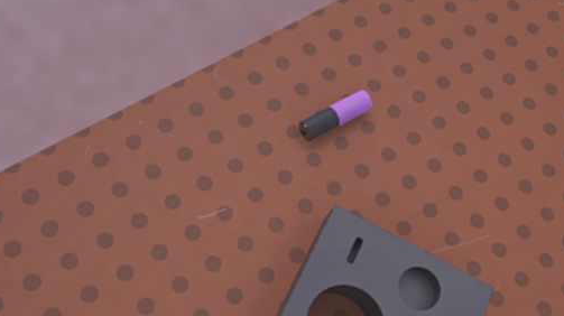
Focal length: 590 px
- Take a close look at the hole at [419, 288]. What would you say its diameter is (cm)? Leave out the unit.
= 2.6
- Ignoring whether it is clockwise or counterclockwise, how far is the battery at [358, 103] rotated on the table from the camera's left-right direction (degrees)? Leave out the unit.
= 32
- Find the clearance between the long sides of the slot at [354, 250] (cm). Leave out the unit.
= 0.5
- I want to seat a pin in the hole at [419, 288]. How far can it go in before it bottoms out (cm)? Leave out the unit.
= 1.0
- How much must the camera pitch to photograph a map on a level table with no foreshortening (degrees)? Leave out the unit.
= 25
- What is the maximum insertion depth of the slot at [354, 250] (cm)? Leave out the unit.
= 1.0
